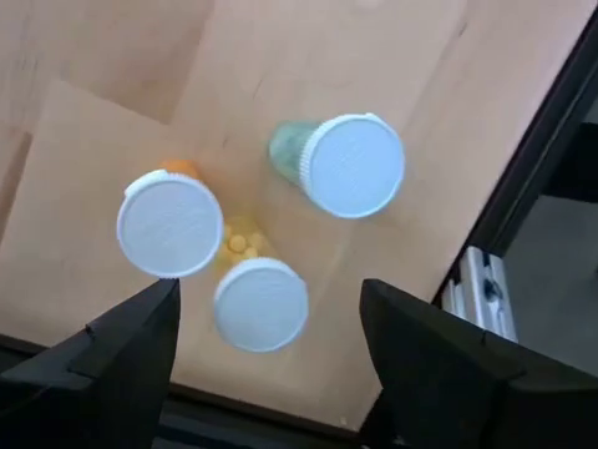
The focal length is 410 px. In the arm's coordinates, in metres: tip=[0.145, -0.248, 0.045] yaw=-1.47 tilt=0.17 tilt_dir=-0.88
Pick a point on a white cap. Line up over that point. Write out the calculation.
White cap: at (262, 293)
Spot straight below the gripper: (269, 280)
Offset right in the picture ≈ -0.002 m
Offset up in the picture ≈ -0.005 m
Picture right, in the arm's axes = (cos(yaw), sin(yaw)) = (cos(-1.47), sin(-1.47)) = (0.101, -0.995)
Picture up, in the arm's axes = (-sin(yaw), cos(yaw)) = (0.995, 0.101)
Move = offset right × picture right + offset up × picture up = -0.002 × (0.101, -0.995) + (-0.005) × (0.995, 0.101) = (-0.005, 0.001) m
Goal = tip + move = (0.145, -0.248) + (-0.005, 0.001) = (0.140, -0.247) m
Length of the move = √((-0.005)² + 0.001²) = 0.005 m
Lined up before the move (within 0.02 m)? 0.005 < 0.02, so yes
